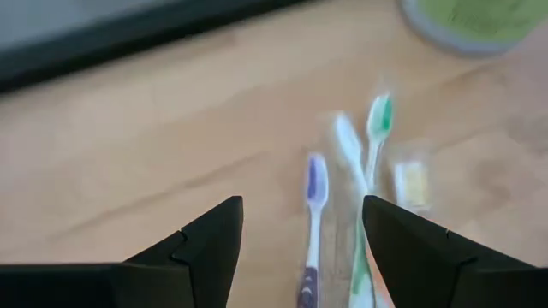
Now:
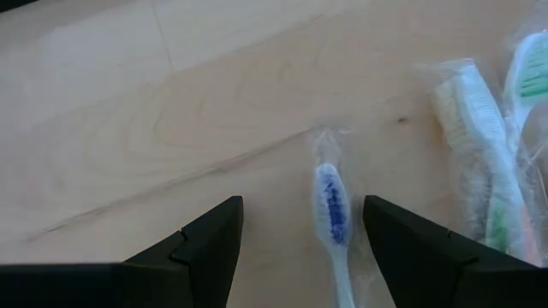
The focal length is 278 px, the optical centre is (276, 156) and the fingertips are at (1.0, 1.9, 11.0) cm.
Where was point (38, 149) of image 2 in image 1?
[63, 173]
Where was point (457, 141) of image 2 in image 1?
[336, 161]
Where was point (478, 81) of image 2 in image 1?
[347, 124]
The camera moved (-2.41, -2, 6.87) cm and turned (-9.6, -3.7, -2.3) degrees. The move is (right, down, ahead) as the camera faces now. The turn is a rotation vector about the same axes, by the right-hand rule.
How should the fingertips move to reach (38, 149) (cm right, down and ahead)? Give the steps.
Match in image 1: (63, 173)
Lens distortion: small
Corrected for the turn = (63, 173) rotated by (9.6, 3.7, 2.3) degrees = (89, 119)
Parallax in x = 89 - 38 = 51 px
Pixels from centre = 89 - 276 = -187 px
Depth = (focal length × move right - pixels from centre × move ahead) / parallax = (278 × (-2.41) - (-187) × 6.87) / 51 = (-669.98 - (-1284.69)) / 51 = 614.71 / 51 = 12.1 cm
Right of the camera = (x - centre x) × depth / focal length = (38 - 276) × 12.1 / 278 = -10.4 cm
Down from the camera = (y - centre y) × depth / focal length = (149 - 156) × 12.1 / 278 = -0.3 cm
Offset = (right, down, depth) - fingertips = (-10.4, -0.3, 12.1) - (1.0, 1.9, 11.0) = (-11.4, -2.2, 1.1) cm
Would closing now pinch that exact spot? no
